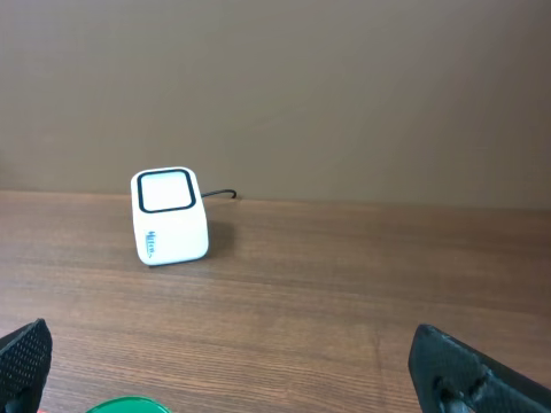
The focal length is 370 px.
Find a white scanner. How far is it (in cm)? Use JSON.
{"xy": [169, 213], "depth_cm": 46.9}
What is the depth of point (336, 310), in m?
0.392
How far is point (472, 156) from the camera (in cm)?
56.2
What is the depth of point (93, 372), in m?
0.326
